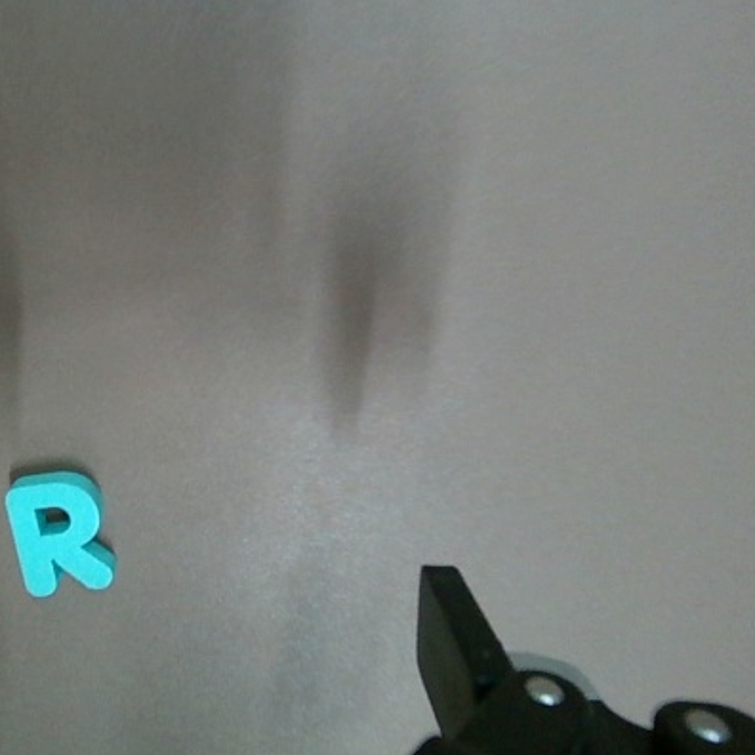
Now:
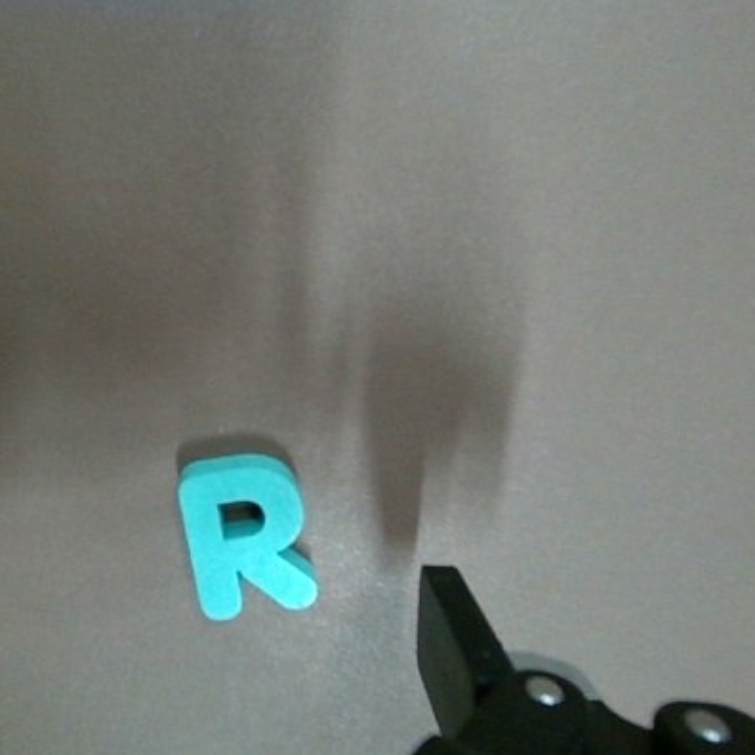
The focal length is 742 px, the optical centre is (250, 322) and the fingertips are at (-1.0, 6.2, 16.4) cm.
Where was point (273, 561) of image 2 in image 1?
[78, 552]
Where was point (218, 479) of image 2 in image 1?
[36, 490]
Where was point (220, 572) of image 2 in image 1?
[38, 561]
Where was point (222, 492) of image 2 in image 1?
[39, 500]
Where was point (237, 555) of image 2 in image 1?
[51, 548]
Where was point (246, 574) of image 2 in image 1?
[59, 562]
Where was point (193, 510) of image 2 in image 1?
[16, 513]
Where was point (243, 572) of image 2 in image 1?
[56, 560]
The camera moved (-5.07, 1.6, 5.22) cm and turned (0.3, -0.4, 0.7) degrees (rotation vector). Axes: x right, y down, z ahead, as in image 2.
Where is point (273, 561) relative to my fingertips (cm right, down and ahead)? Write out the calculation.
Same point in image 1: (78, 552)
Lens distortion: small
Without the rotation = (78, 552) rotated by (-0.3, 0.4, -0.7) degrees = (86, 558)
Shift in x = 86 - 273 = -187 px
Pixels from centre = 86 - 250 = -164 px
Depth = (focal length * move right - pixels from centre * move ahead) / shift = (742 * (-5.07) - (-164) * 5.22) / (-187) = (-3761.94 - (-856.08)) / (-187) = -2905.86 / (-187) = 15.5 cm
Right of the camera = (x - centre x) * depth / focal length = (273 - 250) * 15.5 / 742 = 0.5 cm
Down from the camera = (y - centre y) * depth / focal length = (561 - 322) * 15.5 / 742 = 5.0 cm
Offset = (right, down, depth) - fingertips = (0.5, 5.0, 15.5) - (-1.0, 6.2, 16.4) = (1.5, -1.2, -0.9) cm
If I closed now, would that point be between the fingertips? maybe
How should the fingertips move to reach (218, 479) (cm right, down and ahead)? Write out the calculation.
Same point in image 1: (36, 490)
Lens distortion: small
Without the rotation = (36, 490) rotated by (-0.3, 0.4, -0.7) degrees = (43, 496)
Shift in x = 43 - 218 = -175 px
Pixels from centre = 43 - 250 = -207 px
Depth = (focal length * move right - pixels from centre * move ahead) / shift = (742 * (-5.07) - (-207) * 5.22) / (-175) = (-3761.94 - (-1080.54)) / (-175) = -2681.4 / (-175) = 15.3 cm
Right of the camera = (x - centre x) * depth / focal length = (218 - 250) * 15.3 / 742 = -0.7 cm
Down from the camera = (y - centre y) * depth / focal length = (479 - 322) * 15.3 / 742 = 3.2 cm
Offset = (right, down, depth) - fingertips = (-0.7, 3.2, 15.3) - (-1.0, 6.2, 16.4) = (0.3, -3.0, -1.1) cm
If I closed now, would that point be between the fingertips? no
